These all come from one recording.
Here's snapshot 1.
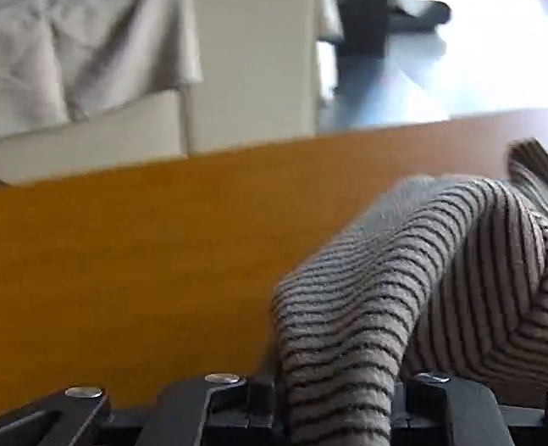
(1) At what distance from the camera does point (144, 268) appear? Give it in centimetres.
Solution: 30.1
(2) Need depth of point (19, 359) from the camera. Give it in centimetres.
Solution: 25.6
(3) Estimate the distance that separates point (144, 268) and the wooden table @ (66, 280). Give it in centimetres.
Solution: 3.9
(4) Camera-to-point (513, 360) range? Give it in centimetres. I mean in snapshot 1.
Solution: 16.4
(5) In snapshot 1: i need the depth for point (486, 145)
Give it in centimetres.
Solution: 38.3
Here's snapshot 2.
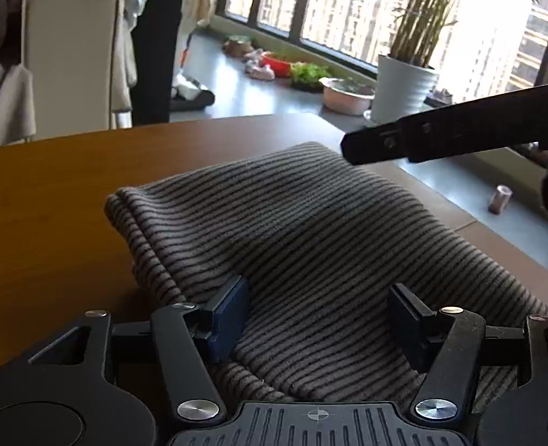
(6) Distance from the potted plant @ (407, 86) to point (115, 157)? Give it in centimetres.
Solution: 181.7
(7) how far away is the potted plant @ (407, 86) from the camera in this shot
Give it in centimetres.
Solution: 184.9
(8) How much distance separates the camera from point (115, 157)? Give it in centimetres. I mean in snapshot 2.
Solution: 34.2
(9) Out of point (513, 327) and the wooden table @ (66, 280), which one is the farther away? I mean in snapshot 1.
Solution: wooden table @ (66, 280)
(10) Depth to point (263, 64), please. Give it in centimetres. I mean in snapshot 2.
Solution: 277.3
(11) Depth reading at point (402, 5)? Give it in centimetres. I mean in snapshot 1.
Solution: 189.4
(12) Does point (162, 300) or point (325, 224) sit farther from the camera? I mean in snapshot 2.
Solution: point (325, 224)
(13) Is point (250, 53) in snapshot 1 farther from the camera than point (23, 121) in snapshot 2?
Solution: yes
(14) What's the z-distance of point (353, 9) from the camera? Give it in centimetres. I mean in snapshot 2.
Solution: 254.5
